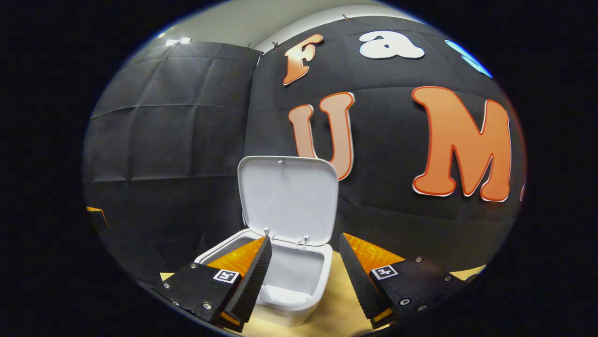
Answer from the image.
the spot at pixel x=309, y=245 depth from viewpoint	28 cm
more distant of the spot at pixel x=206, y=130 / the spot at pixel x=339, y=172	the spot at pixel x=206, y=130
the spot at pixel x=334, y=125 z-depth	45 cm
the spot at pixel x=334, y=125–the spot at pixel x=309, y=245 distance	40 cm
measured depth of the spot at pixel x=390, y=78	30 cm
d(the spot at pixel x=206, y=130, the spot at pixel x=339, y=172)	69 cm
the spot at pixel x=342, y=91 depth	43 cm
distance camera to the spot at pixel x=217, y=204	67 cm
